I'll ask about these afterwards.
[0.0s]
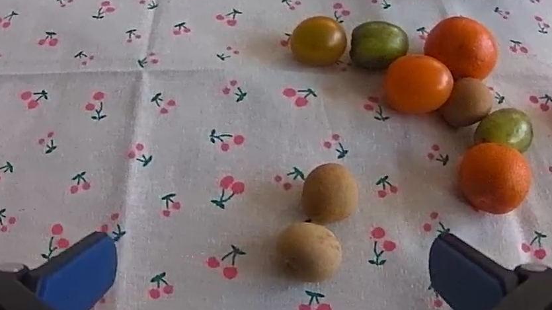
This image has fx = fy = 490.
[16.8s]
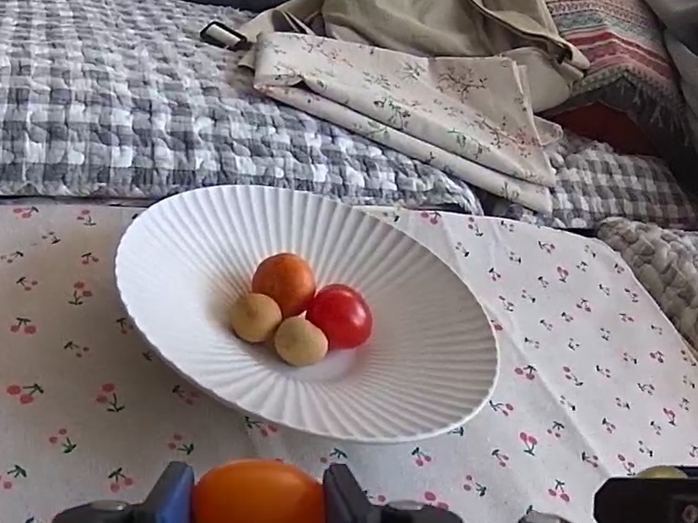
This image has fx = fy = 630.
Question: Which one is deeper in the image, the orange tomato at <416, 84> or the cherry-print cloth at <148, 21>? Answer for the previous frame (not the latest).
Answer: The cherry-print cloth

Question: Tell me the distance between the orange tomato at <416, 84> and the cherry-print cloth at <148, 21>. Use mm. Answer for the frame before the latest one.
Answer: 169 mm

